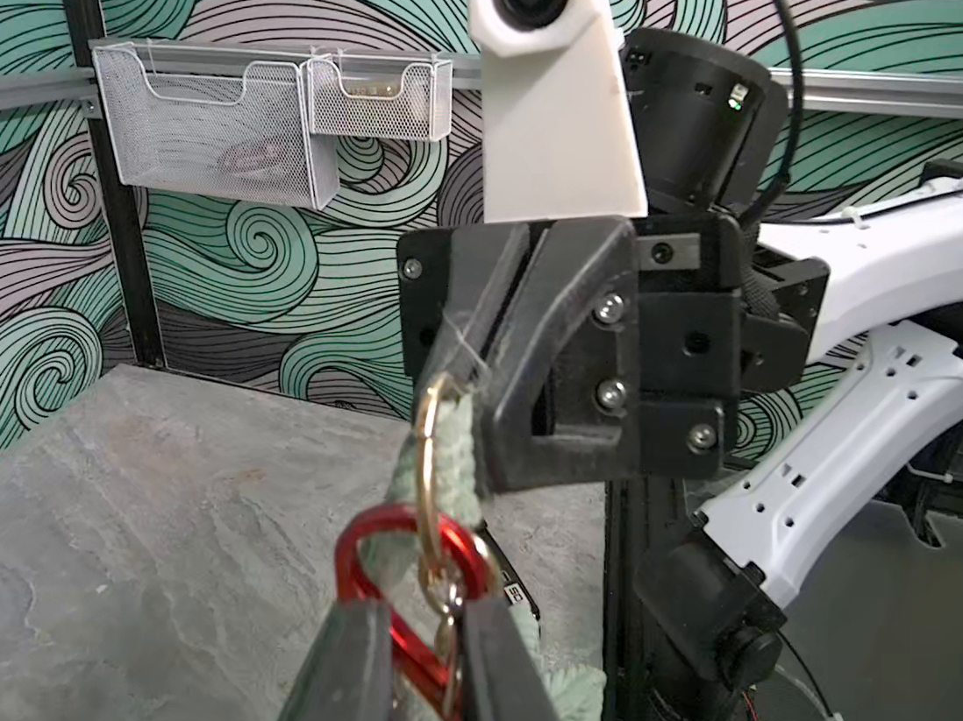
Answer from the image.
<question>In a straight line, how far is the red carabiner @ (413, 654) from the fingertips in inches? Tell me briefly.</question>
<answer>About 0.4 inches.</answer>
